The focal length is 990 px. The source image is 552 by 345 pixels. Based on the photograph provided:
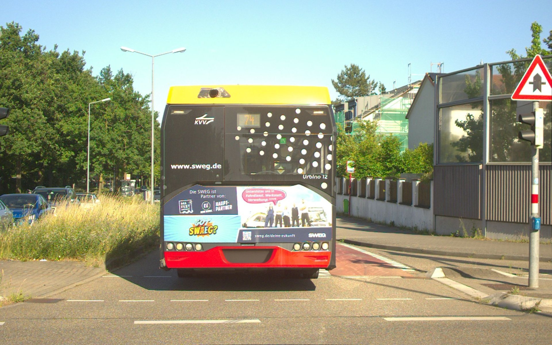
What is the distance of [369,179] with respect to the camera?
1920 inches

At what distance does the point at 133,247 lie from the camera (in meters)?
20.1

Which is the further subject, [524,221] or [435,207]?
[435,207]

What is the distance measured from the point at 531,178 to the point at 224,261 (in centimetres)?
1751

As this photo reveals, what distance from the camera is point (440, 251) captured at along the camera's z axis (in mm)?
27376

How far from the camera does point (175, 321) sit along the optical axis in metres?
11.8

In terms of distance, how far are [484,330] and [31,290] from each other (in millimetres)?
7433

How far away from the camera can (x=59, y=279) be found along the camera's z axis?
17.3 metres

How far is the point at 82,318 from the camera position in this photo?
12.1m

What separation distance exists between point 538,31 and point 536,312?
1933 centimetres

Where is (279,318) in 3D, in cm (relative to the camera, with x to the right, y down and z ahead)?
(6, 182, 1203)

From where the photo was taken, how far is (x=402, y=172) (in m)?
44.7

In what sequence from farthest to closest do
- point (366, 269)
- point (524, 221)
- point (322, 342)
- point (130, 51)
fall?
point (130, 51) > point (524, 221) > point (366, 269) > point (322, 342)

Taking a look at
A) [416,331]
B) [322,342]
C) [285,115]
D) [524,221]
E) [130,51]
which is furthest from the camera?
[130,51]

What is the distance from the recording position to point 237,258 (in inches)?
538

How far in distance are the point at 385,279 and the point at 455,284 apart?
1334 mm

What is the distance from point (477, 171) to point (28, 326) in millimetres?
22443

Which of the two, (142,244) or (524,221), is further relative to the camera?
(524,221)

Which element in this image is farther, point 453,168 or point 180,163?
point 453,168

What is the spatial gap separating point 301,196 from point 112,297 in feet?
10.7

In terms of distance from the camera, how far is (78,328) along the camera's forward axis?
36.7 feet

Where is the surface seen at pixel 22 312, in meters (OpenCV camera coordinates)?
(-3.27, 1.85, 12.81)

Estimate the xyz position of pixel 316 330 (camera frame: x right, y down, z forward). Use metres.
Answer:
(0.48, 1.81, 11.10)
